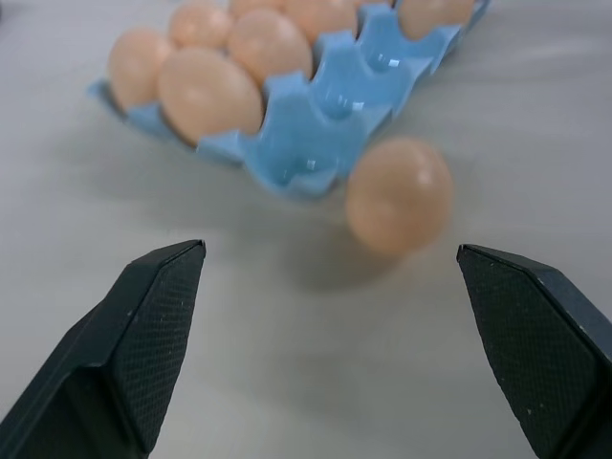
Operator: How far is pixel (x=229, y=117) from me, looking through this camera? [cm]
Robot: Around 16.8 cm.
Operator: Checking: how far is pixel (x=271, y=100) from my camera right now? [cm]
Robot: Around 16.7 cm.
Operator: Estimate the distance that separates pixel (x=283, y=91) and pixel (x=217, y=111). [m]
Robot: Around 0.031 m.
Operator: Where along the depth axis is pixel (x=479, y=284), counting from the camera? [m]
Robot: Around 0.093 m.
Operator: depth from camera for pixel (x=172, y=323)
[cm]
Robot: Around 7.8 cm.
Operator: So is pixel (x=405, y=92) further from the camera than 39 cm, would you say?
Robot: No.
